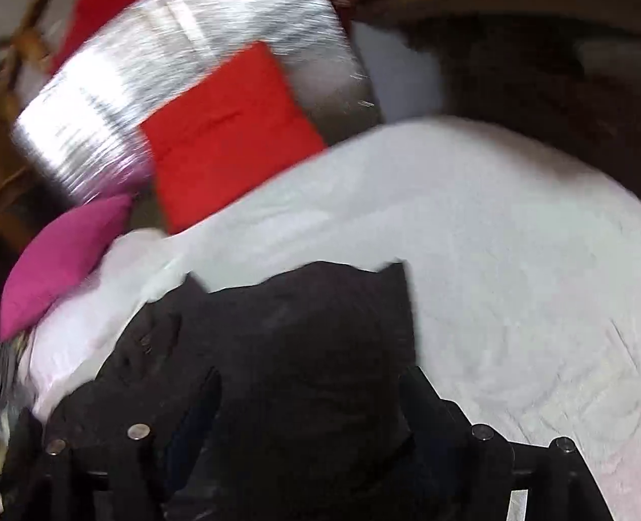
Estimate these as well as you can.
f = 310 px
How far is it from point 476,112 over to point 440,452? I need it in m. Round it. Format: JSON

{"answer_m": 0.93}

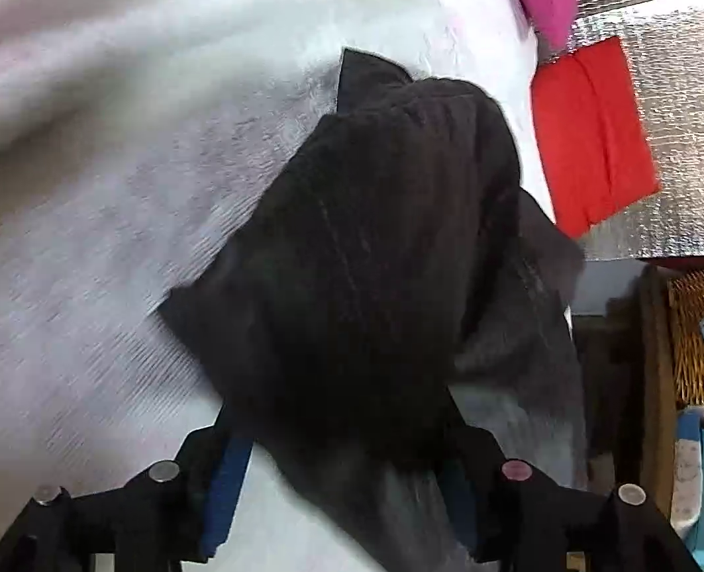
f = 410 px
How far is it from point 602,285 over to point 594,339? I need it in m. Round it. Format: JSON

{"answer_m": 0.20}

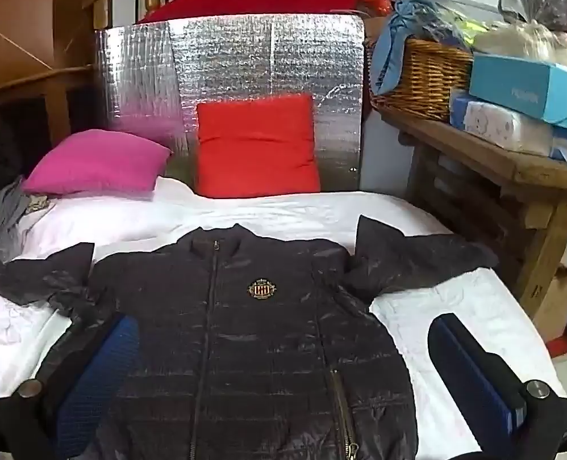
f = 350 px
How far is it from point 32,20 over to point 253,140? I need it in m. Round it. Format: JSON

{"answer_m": 0.81}

